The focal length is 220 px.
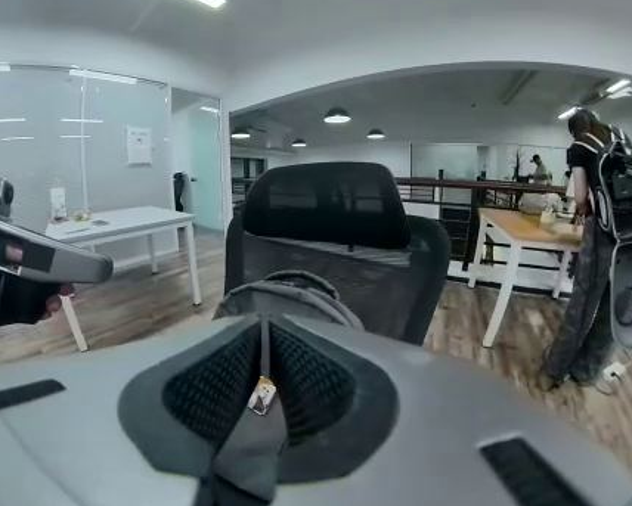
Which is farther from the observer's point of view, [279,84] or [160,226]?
[279,84]

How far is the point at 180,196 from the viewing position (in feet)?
11.424

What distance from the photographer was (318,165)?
1.511 feet

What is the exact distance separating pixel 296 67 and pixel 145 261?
3.318 meters

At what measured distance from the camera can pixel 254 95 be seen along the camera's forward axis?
9.064 ft

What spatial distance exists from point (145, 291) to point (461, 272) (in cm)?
326.2

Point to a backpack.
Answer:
(631, 199)

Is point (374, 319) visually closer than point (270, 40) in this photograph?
Yes

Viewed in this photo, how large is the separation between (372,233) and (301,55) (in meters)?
3.101

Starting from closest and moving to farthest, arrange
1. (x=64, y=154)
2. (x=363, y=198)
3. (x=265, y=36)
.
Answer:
(x=363, y=198)
(x=64, y=154)
(x=265, y=36)

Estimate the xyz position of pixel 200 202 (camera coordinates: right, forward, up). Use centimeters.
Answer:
(-212.0, 363.5, 88.9)

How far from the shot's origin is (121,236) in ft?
3.404

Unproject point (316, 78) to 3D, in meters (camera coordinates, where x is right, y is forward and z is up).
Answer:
(0.110, 2.320, 2.182)

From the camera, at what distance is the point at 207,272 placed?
2308 millimetres

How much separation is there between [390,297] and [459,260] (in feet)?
8.844

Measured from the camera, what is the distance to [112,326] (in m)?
1.243

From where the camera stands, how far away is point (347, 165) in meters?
0.439

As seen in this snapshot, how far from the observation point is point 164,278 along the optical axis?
2.065 meters
